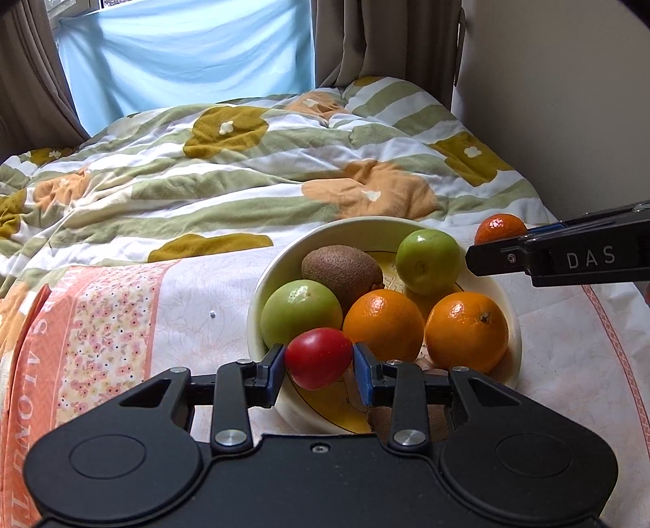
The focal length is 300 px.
i need the depth for pixel column 504, row 130
Use cm. -> About 87.6 centimeters
If I'm looking through this camera, how far away is pixel column 354, row 221 (cm)? -> About 26.2 centimeters
How far away does pixel column 337, row 87 sit from the point where this was shot (cm)? -> About 104.3 centimeters
